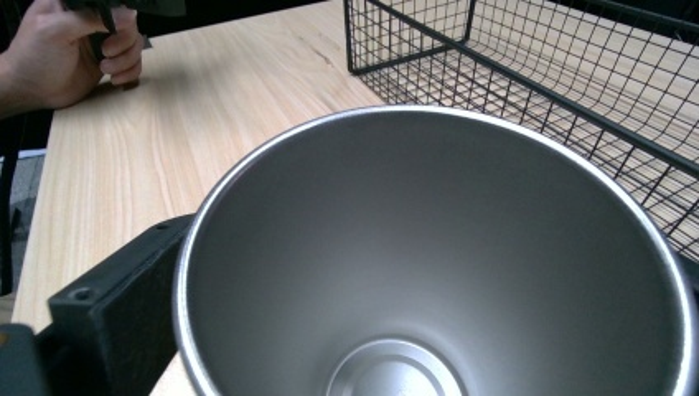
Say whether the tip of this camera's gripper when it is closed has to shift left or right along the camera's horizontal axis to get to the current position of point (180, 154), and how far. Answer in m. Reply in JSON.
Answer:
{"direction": "left", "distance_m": 0.139}

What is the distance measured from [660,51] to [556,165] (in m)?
0.42

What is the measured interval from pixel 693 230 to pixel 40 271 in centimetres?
36.8

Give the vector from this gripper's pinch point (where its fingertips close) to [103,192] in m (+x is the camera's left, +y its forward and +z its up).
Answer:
(0.181, 0.137, 0.010)

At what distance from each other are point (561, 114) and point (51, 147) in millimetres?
416

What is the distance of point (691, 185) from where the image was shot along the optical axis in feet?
0.73

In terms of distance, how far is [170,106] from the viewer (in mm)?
331

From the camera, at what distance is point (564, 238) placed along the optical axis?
0.278ft

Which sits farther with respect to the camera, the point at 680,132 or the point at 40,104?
the point at 40,104

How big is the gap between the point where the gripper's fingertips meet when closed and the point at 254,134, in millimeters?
206

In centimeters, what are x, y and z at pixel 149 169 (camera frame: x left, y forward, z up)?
(14.8, 26.5, 2.1)

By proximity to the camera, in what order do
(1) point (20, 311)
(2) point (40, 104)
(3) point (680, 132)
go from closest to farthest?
(1) point (20, 311) < (3) point (680, 132) < (2) point (40, 104)

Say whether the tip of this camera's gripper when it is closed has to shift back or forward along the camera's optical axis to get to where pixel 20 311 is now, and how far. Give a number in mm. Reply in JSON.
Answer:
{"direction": "forward", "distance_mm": 73}

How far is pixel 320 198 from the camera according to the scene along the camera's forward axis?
0.10 m

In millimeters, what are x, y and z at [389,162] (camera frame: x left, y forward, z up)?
(-11, 101, 10)

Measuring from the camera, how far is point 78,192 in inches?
9.86

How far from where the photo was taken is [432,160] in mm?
95

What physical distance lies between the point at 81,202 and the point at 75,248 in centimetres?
4.4

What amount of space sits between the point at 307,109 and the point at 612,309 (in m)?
0.28

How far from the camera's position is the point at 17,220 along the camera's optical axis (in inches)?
42.62

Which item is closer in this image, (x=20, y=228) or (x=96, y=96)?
(x=96, y=96)

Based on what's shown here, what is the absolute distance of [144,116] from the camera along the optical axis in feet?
1.05

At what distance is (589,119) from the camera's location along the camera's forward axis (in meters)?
0.15

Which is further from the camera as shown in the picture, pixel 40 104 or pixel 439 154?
pixel 40 104

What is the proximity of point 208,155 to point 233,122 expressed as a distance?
45 millimetres

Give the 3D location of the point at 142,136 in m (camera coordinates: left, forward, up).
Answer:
(0.172, 0.297, 0.051)

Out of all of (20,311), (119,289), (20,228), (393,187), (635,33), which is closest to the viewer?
(119,289)
